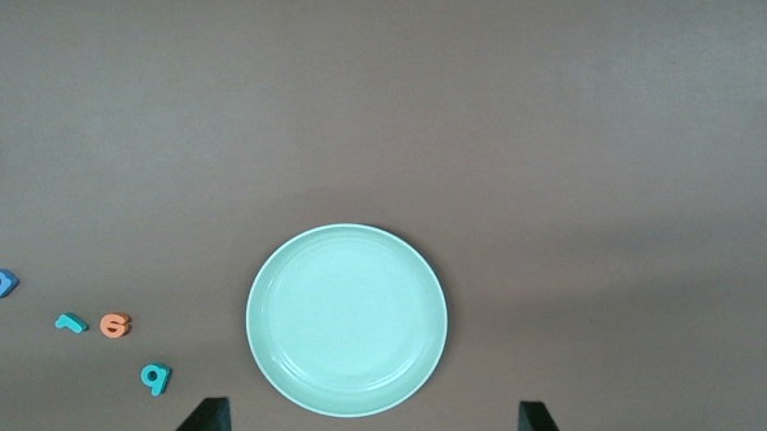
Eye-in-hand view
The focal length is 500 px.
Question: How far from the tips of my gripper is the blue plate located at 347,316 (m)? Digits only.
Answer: 0.35

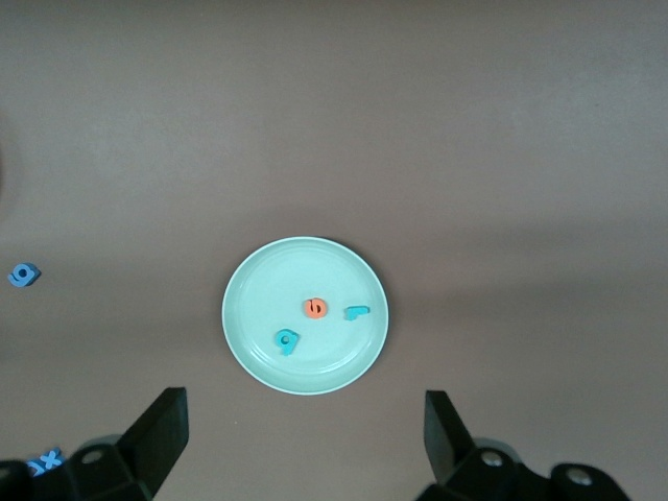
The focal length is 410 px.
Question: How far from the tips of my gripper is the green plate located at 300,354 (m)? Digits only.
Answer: 0.36

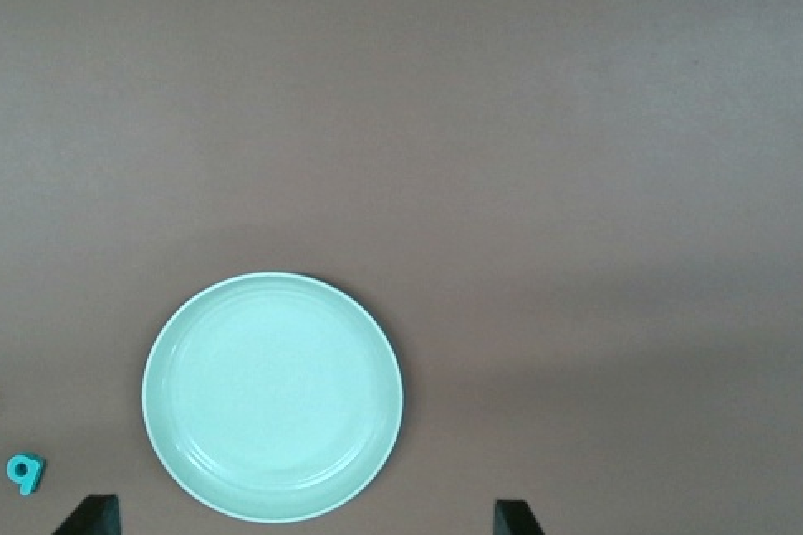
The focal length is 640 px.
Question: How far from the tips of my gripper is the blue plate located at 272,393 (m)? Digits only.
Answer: 0.35

